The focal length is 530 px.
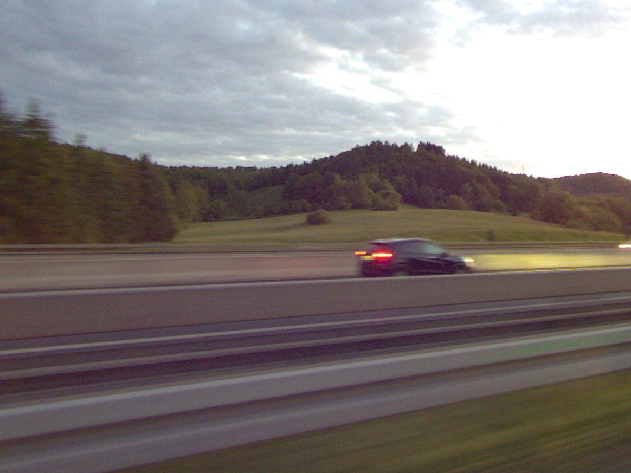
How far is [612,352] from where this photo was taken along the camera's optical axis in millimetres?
3941

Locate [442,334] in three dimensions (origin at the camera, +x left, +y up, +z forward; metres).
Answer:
(-1.63, -1.20, 6.70)

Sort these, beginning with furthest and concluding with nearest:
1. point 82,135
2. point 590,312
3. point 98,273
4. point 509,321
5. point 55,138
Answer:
1. point 82,135
2. point 55,138
3. point 98,273
4. point 590,312
5. point 509,321

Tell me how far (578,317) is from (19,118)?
7350cm

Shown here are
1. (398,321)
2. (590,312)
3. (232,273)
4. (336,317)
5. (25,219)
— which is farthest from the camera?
(25,219)

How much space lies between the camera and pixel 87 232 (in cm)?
7616

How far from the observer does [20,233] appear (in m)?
64.5

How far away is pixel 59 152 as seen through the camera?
73260mm

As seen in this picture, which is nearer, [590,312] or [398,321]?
[398,321]

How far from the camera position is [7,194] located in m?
64.3

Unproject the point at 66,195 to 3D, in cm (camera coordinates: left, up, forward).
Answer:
(3163, 504, 7085)

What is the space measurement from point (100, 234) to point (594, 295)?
81.7m

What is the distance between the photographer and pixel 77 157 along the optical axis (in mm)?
77322

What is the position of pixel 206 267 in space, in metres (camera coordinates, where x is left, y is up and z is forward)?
(3.66, -1.02, 18.62)

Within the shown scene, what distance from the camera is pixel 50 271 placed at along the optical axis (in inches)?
653

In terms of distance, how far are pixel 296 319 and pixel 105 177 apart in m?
84.7

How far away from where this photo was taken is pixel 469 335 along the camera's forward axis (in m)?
6.80

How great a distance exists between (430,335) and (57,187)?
229 ft

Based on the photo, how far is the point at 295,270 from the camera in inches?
787

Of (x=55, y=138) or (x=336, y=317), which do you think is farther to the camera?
(x=55, y=138)

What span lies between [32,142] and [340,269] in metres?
63.2

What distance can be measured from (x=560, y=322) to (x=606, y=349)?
13.7 ft

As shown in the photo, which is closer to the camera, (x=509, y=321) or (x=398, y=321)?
(x=398, y=321)
